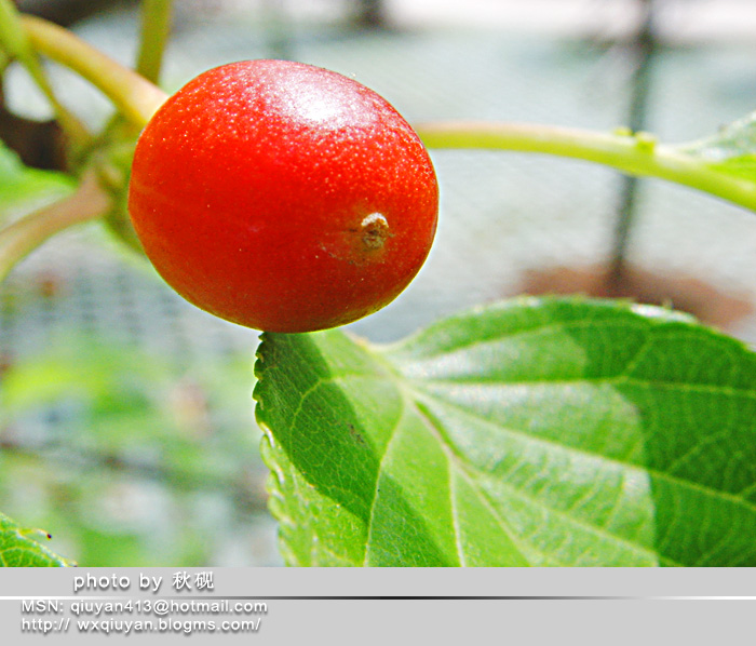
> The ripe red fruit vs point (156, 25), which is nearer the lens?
The ripe red fruit
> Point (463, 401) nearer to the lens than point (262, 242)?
No
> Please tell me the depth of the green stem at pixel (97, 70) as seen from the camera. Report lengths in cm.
6.4 cm
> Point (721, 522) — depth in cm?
6.8 cm
